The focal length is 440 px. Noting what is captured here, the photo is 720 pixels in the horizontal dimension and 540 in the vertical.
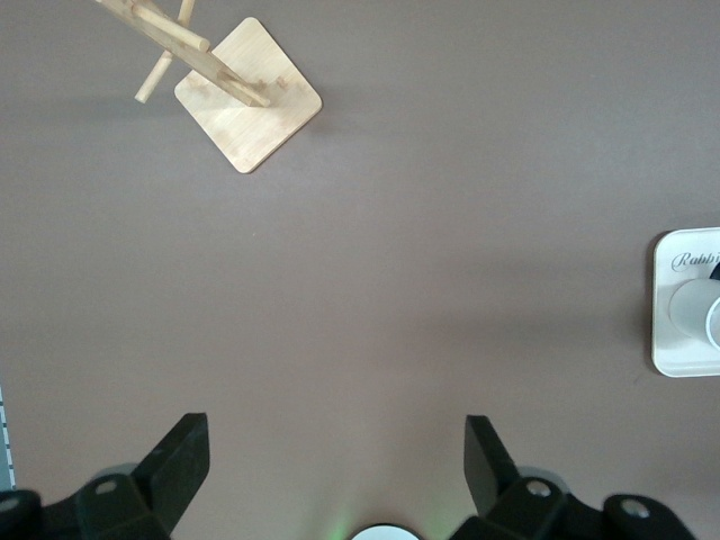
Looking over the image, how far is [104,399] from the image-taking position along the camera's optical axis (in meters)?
0.723

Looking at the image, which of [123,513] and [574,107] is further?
[574,107]

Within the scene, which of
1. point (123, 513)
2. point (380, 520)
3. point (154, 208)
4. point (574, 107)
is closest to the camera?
point (123, 513)

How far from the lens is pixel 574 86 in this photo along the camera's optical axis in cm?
60.4

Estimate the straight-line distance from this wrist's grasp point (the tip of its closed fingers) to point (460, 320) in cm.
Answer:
52.5

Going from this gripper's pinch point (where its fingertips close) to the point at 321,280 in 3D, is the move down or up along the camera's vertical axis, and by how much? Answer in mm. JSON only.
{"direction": "up", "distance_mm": 53}

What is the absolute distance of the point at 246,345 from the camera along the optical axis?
0.693 m

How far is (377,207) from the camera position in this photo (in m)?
0.647

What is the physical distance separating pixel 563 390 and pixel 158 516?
2.214 ft

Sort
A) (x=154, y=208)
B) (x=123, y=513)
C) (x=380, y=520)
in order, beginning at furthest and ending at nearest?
(x=380, y=520)
(x=154, y=208)
(x=123, y=513)

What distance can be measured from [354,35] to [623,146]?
16.22 inches

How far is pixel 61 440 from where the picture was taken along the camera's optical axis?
2.424 ft

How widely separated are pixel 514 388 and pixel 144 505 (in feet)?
2.161

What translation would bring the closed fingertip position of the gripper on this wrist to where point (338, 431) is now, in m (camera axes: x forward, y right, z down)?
(0.541, -0.031, 0.192)

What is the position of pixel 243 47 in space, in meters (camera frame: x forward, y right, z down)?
(0.615, -0.171, -0.323)

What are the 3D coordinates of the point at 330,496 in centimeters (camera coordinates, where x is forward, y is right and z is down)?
(72.5, -5.6, 37.1)

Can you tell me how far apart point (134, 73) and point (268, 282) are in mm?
366

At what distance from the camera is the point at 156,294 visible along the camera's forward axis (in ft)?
2.257

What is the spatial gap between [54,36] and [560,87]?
0.736 m

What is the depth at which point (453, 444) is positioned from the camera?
69.7cm

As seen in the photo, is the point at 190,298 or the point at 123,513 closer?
the point at 123,513

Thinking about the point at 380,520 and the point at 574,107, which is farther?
the point at 380,520

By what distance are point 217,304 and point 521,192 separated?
0.490m

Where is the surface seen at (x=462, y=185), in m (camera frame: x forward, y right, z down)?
(0.635, 0.145, -0.131)

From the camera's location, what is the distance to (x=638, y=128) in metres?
0.608

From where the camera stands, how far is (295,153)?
0.642 metres

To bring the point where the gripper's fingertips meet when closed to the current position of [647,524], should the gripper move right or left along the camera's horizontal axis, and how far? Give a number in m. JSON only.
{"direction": "right", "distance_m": 0.070}
